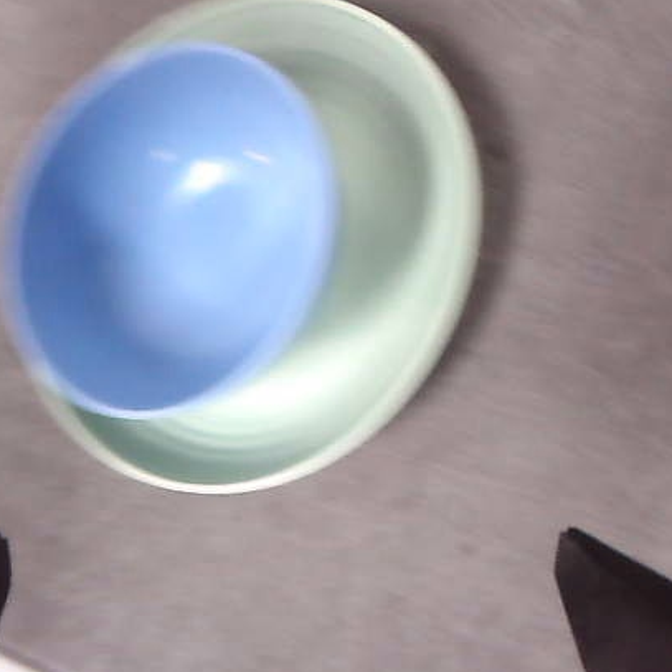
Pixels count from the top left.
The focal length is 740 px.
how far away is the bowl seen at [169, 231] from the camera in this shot 327 mm.
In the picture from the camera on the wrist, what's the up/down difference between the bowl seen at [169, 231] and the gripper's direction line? 13 mm up.
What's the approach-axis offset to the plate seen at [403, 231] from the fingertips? 186 mm.
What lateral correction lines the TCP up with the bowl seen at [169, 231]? 50 mm left.
